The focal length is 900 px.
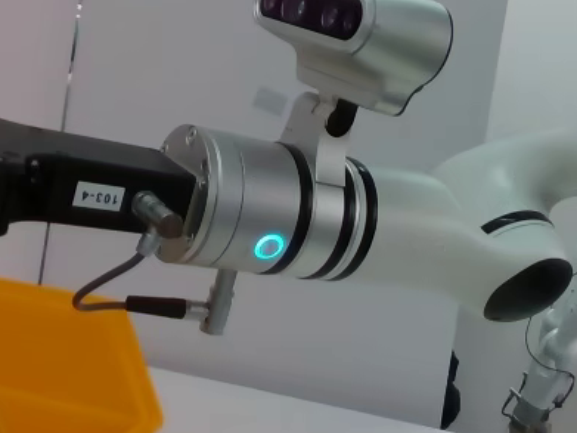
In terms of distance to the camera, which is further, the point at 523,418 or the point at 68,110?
the point at 523,418

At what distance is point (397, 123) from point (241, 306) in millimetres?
223

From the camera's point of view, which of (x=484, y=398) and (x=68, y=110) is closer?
(x=68, y=110)

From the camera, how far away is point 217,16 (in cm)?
84.8

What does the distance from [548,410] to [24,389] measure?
160.4cm

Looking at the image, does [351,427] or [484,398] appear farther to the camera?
[484,398]

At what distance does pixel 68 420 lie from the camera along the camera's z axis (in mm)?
510

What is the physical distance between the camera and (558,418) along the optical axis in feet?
7.180

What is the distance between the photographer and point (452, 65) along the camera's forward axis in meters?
0.808

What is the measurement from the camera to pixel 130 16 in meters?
0.864

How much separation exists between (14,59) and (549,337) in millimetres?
1426

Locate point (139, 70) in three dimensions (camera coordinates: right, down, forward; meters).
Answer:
(-0.141, -0.139, 0.864)

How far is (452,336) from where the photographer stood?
0.813 meters

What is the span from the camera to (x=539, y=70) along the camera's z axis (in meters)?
2.239

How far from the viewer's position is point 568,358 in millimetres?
1860

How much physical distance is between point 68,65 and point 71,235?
0.535 feet

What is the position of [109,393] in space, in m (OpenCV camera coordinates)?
(-0.098, 0.098, 0.509)
